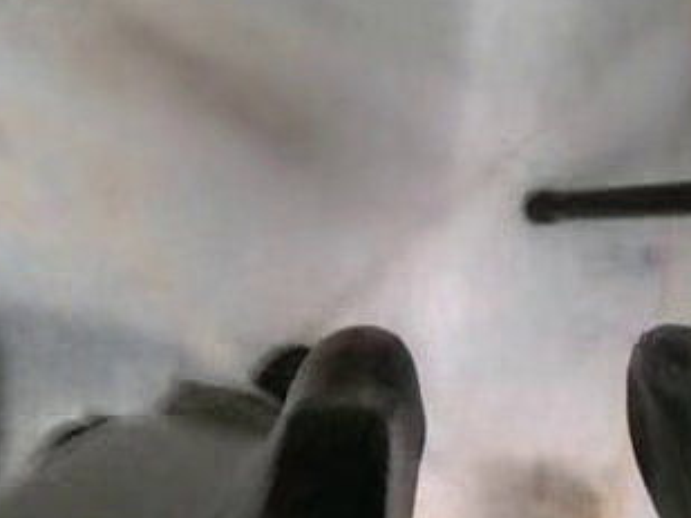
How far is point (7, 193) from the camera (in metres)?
0.658

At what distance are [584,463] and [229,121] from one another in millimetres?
354

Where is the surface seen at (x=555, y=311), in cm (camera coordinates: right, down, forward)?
(15.2, 3.8, 63.9)

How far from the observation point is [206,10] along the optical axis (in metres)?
0.657

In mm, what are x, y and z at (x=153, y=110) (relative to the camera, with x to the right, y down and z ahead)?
(-134, -104, 655)

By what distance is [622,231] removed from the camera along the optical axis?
0.639 m

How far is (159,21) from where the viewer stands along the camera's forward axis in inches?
25.91

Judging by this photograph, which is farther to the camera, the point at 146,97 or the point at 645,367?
the point at 146,97

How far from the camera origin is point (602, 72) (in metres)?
0.646

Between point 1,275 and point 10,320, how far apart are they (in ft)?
0.105

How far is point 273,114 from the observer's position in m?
0.651

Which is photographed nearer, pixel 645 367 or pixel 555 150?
pixel 645 367

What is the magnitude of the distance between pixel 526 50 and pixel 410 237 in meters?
0.160

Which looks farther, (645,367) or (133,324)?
(133,324)

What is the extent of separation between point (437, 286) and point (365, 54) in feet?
0.569

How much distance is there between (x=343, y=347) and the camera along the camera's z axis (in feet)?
0.297

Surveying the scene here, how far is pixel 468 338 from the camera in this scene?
25.22 inches

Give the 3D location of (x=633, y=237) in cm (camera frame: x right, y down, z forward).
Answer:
(20.9, -1.5, 63.9)

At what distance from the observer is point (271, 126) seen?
2.134 feet

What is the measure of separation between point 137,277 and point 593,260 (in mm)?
325

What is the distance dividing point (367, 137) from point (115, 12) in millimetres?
198
